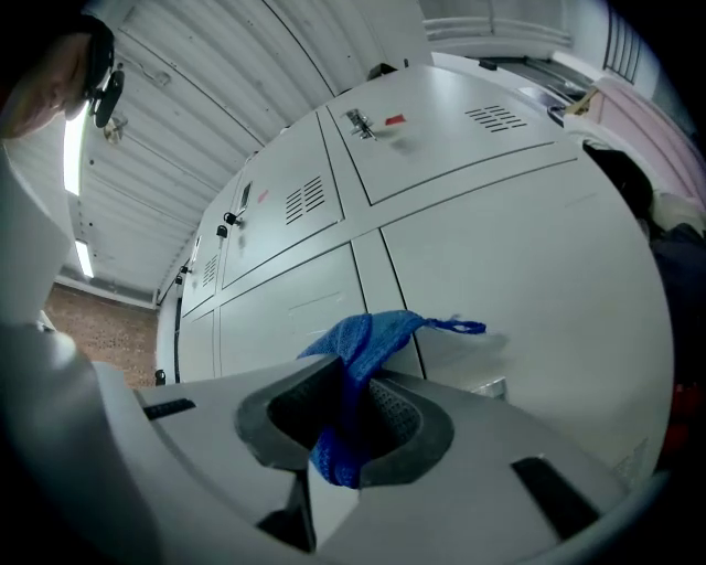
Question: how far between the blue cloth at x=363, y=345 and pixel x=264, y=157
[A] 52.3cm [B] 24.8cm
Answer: [A]

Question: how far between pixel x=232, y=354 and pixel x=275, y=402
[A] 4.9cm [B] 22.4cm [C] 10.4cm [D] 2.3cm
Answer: [B]

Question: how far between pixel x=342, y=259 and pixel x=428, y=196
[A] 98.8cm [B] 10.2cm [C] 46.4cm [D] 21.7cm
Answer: [B]

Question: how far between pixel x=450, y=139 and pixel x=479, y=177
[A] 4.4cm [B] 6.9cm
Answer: [B]

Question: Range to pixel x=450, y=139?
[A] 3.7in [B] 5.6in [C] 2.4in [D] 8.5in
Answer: [B]

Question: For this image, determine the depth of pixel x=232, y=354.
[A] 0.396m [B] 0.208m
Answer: [B]

